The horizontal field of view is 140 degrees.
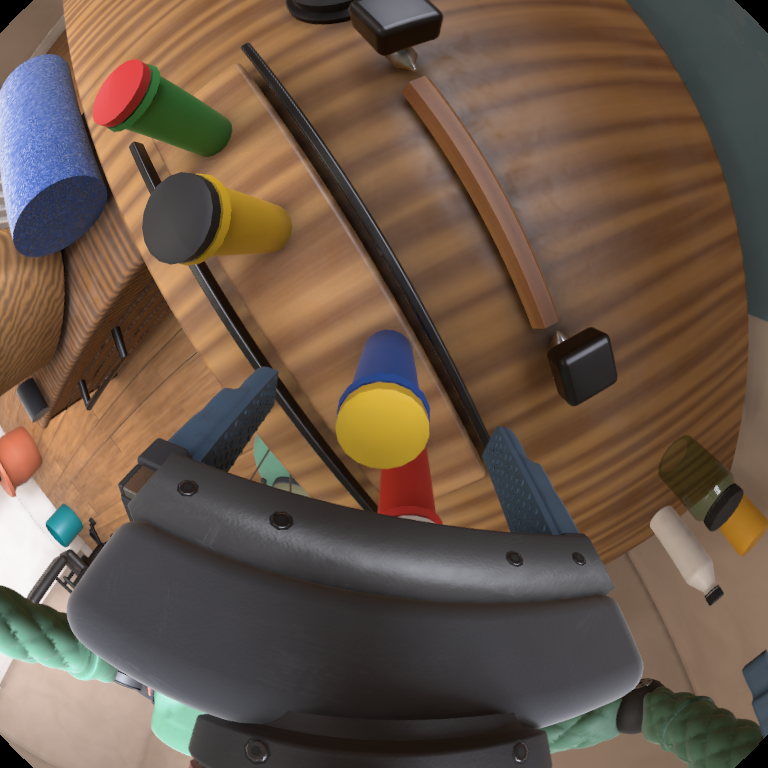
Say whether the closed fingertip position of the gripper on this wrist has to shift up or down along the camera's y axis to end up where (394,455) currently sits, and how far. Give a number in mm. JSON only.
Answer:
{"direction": "down", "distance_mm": 22}

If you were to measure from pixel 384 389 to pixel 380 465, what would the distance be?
0.045m

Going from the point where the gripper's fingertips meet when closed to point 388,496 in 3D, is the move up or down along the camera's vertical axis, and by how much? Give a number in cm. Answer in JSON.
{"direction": "down", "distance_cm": 6.6}

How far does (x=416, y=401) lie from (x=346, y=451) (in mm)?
46

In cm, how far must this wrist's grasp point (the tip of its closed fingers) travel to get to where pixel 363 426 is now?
1.3

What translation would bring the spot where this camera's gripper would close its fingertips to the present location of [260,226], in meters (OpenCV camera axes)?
(-0.081, -0.118, 0.023)

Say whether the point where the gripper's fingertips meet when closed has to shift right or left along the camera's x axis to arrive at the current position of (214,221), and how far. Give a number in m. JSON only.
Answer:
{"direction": "left", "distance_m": 0.082}

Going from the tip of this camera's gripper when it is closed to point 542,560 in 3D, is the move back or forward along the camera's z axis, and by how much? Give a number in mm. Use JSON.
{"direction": "back", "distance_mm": 94}

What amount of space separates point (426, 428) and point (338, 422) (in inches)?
1.74

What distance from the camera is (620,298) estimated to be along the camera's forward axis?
0.895 ft

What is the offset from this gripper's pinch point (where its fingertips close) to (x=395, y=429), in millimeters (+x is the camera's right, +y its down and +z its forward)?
(5, 7, 3)

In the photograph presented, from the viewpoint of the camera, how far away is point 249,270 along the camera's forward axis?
0.815ft

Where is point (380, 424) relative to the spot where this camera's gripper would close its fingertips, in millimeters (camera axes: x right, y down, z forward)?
(-3, 4, 2)

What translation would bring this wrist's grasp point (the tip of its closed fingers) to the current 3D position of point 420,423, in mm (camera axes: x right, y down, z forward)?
(17, 4, 1)

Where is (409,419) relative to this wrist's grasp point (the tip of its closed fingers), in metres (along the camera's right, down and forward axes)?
(0.011, 0.001, 0.001)

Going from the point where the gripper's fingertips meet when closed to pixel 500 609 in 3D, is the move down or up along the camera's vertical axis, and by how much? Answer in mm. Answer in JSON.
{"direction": "down", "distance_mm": 26}

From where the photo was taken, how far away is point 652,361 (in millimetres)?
299

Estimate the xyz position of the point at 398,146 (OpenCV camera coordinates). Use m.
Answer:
(0.013, -0.217, 0.230)

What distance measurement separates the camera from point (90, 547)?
7.327ft

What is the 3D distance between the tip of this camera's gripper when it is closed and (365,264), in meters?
0.149
